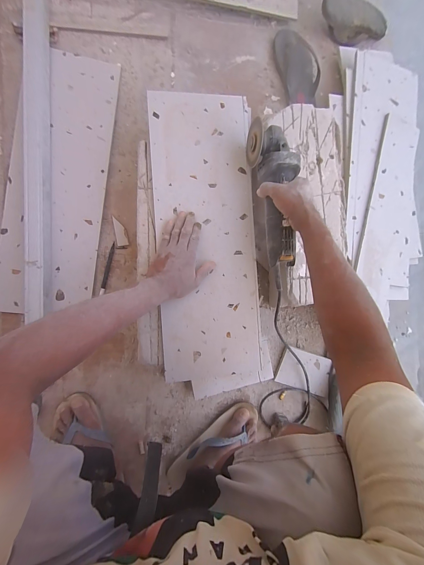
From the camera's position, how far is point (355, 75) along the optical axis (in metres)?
0.590

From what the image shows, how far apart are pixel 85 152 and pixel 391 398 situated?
68.6 cm

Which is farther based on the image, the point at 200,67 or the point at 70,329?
the point at 200,67

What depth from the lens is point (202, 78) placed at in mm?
580

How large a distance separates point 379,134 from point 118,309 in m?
0.749

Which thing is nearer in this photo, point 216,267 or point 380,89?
point 216,267

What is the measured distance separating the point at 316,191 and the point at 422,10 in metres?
0.779

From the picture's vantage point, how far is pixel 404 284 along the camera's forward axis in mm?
604

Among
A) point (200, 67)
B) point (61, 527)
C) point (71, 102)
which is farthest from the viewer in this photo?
point (200, 67)

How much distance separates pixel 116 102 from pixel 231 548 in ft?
2.542

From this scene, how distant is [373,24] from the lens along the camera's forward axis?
62.9 cm

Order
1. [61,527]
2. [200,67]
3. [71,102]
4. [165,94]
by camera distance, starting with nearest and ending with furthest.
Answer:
1. [61,527]
2. [165,94]
3. [71,102]
4. [200,67]

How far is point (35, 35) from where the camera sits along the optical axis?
473 millimetres

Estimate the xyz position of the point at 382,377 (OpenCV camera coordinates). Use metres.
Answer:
(0.195, 0.109, 0.266)

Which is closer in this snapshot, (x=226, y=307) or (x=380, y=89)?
(x=226, y=307)

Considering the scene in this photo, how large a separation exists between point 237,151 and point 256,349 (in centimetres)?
42.1

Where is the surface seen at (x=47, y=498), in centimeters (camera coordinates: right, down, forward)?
(-15.6, 20.5, 22.1)

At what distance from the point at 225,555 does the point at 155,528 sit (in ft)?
0.292

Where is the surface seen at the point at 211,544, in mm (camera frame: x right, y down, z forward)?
(0, 236, 209)

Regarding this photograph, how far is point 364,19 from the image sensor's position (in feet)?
2.031

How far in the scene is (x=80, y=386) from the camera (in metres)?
0.537

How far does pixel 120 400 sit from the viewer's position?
55.7cm

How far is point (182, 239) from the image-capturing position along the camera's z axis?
44.3 cm
